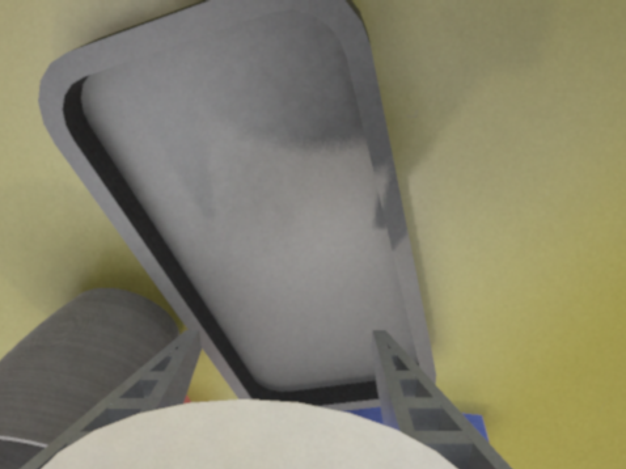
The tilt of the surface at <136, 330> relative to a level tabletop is 79 degrees.
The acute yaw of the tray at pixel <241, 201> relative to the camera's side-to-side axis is 73 degrees.
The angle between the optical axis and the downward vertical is 36 degrees.
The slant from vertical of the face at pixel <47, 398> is 2 degrees.
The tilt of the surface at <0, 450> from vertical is 2 degrees.
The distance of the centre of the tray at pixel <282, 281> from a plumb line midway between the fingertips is 0.4 cm.
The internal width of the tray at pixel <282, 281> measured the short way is 7.8 cm.
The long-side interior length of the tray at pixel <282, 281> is 15.6 cm.
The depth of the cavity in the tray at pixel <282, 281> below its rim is 1.0 cm.
